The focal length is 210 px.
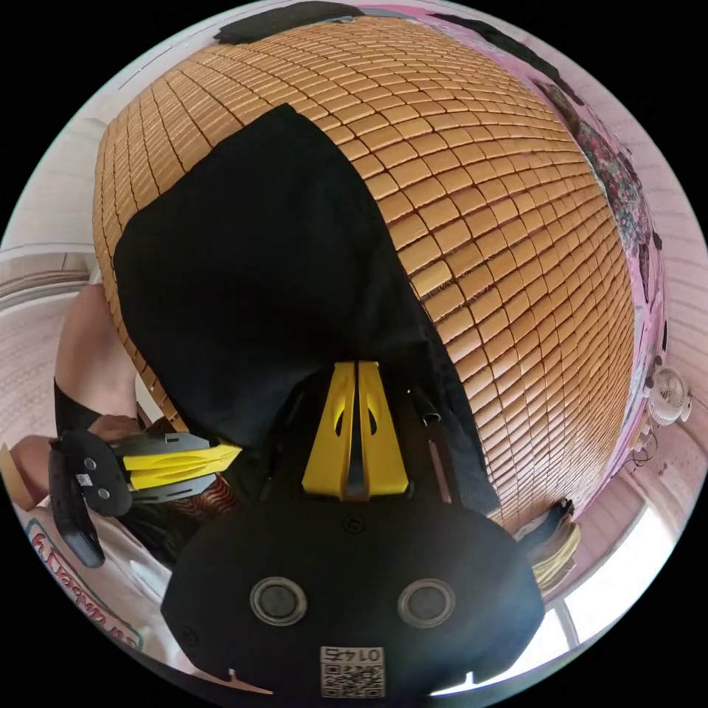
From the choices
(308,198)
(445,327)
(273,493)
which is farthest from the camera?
(445,327)

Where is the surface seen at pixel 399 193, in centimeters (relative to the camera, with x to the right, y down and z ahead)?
(4.0, -14.0, 14.0)

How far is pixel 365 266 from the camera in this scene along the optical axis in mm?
148

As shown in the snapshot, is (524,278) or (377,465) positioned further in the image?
(524,278)

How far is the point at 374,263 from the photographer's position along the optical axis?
148 millimetres

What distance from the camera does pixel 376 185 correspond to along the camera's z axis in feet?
0.450

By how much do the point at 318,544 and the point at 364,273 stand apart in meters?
0.157

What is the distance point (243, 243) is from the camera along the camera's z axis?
0.139 metres

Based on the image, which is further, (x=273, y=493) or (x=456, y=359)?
(x=456, y=359)

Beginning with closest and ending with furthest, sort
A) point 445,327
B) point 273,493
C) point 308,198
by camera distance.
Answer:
1. point 273,493
2. point 308,198
3. point 445,327

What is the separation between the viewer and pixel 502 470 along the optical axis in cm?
22.4

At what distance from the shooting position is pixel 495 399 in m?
0.193

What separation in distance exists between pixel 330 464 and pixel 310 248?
0.145 m

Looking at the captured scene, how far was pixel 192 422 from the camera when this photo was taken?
0.599 ft

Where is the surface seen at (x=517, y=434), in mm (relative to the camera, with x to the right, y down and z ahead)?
(217, 98, 209)

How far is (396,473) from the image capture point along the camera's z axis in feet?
0.202

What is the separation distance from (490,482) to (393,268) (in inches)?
11.21

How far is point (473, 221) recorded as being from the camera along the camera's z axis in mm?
146

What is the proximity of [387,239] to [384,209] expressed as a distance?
30 mm

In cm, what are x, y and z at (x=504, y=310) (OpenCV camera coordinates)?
(15.0, -4.8, 16.8)

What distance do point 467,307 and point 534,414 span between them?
18.2 cm

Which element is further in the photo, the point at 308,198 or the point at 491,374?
the point at 491,374

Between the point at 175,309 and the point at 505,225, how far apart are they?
12.96 inches
